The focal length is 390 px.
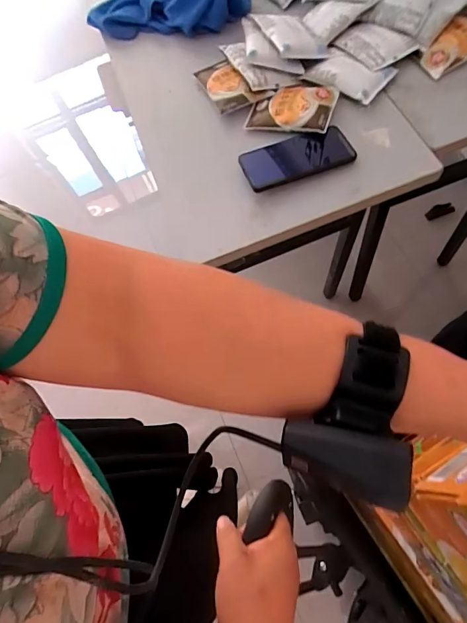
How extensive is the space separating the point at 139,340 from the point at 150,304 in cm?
2.2

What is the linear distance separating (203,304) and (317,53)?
59.3cm

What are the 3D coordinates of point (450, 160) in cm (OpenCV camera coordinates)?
(46.5, -32.5, 83.3)

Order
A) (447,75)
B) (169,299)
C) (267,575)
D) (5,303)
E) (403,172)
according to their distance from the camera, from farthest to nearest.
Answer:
(447,75) → (403,172) → (267,575) → (169,299) → (5,303)

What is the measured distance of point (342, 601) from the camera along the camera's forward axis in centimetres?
104.9

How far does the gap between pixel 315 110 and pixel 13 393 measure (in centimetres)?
57.7

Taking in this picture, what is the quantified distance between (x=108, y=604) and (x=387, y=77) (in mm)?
763

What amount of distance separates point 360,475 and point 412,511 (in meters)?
0.368

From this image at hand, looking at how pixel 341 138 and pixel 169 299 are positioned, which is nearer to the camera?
pixel 169 299

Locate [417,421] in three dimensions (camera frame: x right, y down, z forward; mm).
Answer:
(106, 63, 223)

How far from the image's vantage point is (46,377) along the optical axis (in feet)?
0.777

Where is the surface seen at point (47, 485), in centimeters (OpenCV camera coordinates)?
(-9.8, 9.2, 20.5)

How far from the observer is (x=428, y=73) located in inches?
24.35

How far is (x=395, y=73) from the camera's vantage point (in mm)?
617

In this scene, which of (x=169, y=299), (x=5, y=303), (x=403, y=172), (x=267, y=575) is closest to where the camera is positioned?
(x=5, y=303)

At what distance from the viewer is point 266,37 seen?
62.8 cm

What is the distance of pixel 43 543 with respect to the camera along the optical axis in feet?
0.633

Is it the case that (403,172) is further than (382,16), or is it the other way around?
(382,16)

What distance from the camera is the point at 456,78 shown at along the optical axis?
0.612 metres

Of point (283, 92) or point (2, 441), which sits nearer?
point (2, 441)

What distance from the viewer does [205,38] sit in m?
0.738

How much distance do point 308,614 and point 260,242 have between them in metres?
1.041

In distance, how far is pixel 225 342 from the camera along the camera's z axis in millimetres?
229
